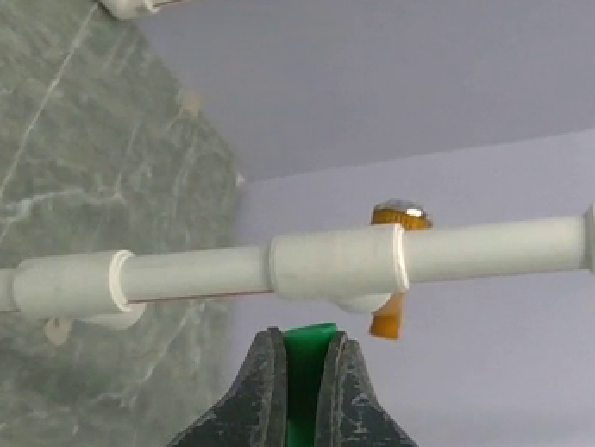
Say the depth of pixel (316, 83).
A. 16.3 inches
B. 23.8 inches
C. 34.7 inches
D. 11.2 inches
C
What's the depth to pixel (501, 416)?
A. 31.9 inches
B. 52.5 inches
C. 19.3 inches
A
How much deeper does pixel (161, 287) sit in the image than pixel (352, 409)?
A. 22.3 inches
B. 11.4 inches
B
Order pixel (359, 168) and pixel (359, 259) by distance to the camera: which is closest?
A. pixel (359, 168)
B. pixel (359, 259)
B
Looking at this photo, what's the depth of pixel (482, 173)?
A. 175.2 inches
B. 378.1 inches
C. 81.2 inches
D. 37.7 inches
D
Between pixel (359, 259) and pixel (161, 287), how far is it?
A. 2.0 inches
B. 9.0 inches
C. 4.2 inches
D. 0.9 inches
C
